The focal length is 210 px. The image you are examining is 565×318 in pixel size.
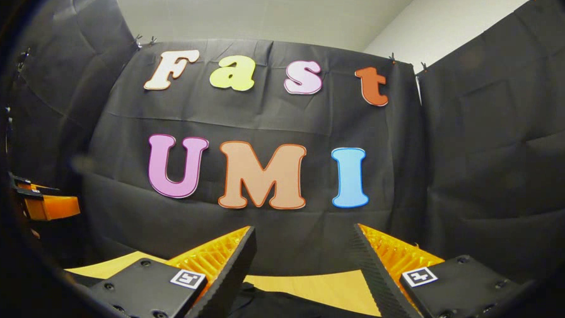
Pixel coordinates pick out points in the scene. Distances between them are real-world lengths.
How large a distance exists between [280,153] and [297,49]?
2.370 ft

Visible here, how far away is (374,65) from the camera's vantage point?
105.9 cm

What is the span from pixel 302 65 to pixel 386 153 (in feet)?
2.187

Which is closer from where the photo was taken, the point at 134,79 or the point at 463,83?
the point at 463,83

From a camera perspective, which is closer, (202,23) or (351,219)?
(351,219)

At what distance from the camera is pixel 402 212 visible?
805mm

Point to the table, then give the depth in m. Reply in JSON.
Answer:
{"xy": [335, 290], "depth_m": 0.566}

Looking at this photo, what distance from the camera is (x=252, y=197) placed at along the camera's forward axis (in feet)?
2.600

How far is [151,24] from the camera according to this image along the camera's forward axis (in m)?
1.713

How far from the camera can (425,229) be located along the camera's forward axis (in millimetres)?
801

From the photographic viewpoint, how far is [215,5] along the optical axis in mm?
1663

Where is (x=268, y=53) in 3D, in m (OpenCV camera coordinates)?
(-0.090, -0.668, 1.028)

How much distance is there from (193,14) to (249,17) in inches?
28.03

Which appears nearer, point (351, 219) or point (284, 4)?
point (351, 219)

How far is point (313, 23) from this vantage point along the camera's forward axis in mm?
2046

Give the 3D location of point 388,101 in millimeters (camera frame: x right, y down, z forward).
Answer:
(569, -349, 979)

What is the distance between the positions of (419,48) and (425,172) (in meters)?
1.432

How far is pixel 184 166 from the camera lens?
31.94 inches
